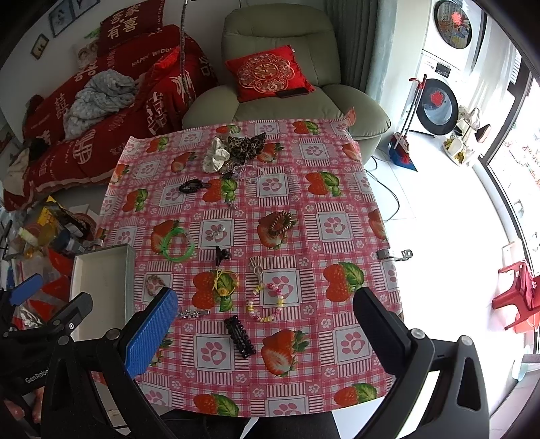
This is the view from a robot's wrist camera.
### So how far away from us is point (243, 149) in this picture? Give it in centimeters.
52.0cm.

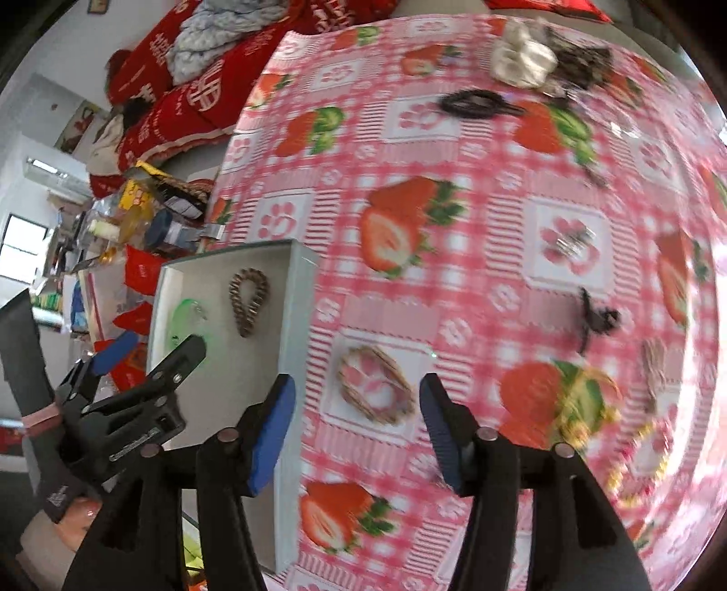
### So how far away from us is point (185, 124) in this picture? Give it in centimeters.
101.3cm.

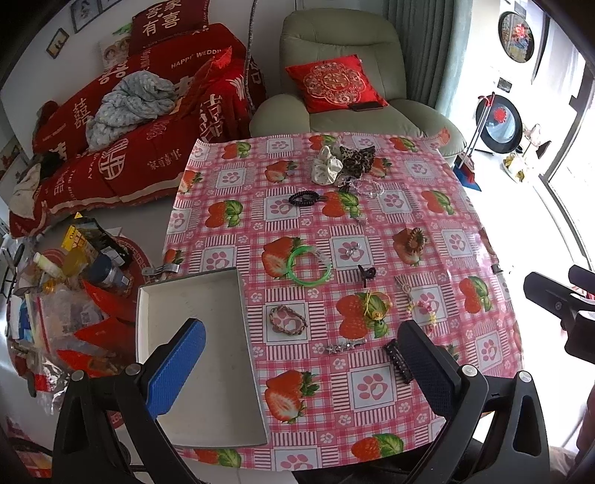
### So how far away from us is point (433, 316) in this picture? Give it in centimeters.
34.5cm.

